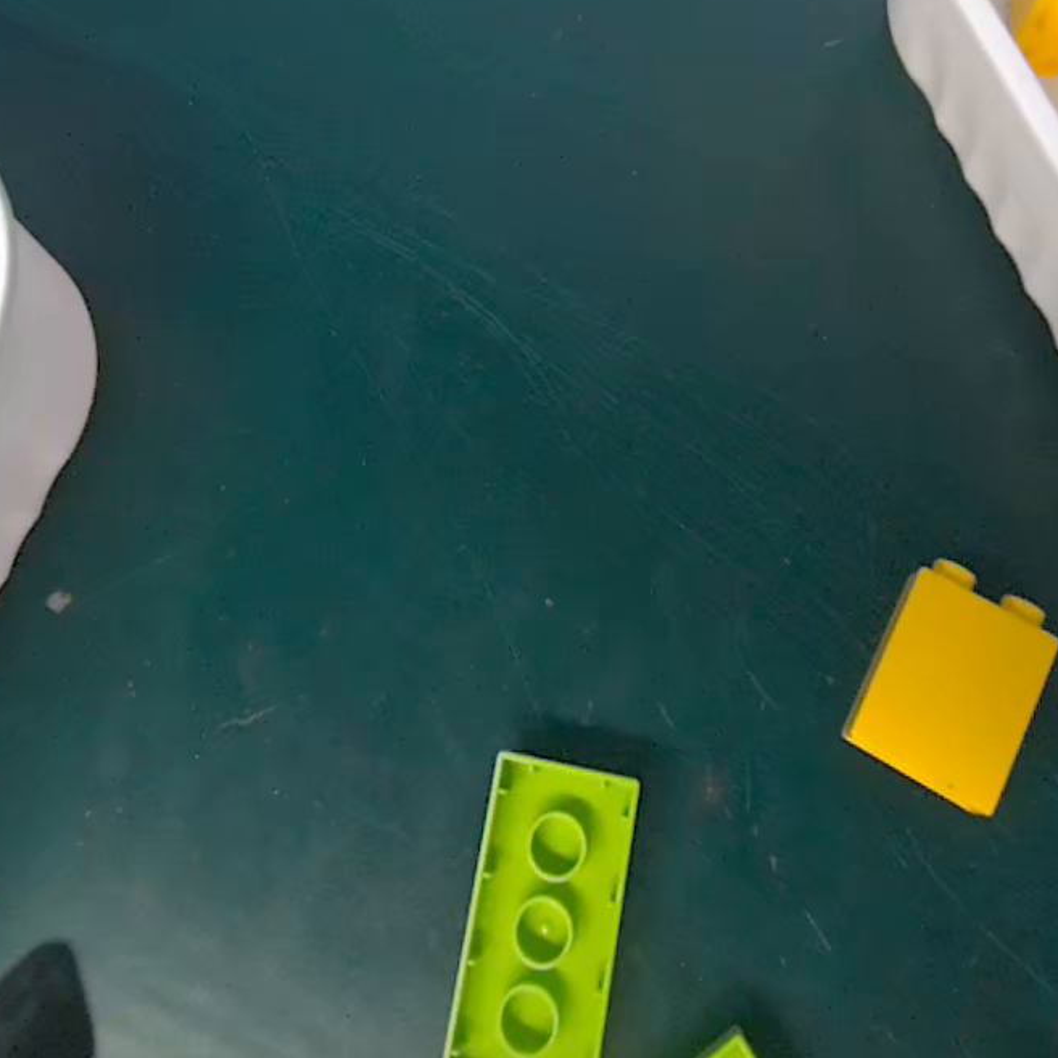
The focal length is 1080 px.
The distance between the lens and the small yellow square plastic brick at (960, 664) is 234 mm.
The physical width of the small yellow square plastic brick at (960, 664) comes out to 34 mm.
